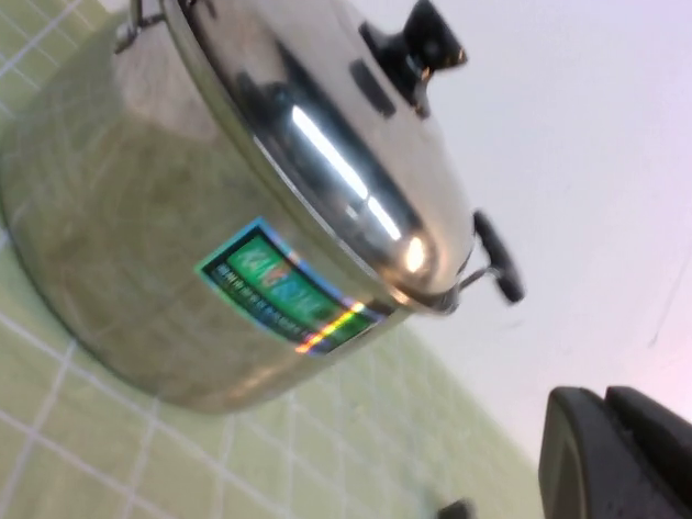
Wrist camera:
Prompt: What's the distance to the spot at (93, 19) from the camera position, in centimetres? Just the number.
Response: 49

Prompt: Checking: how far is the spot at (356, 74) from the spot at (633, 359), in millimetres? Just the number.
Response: 560

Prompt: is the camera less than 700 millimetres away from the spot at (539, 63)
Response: yes

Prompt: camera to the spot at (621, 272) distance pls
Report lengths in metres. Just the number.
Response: 0.66

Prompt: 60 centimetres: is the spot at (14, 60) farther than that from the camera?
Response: no

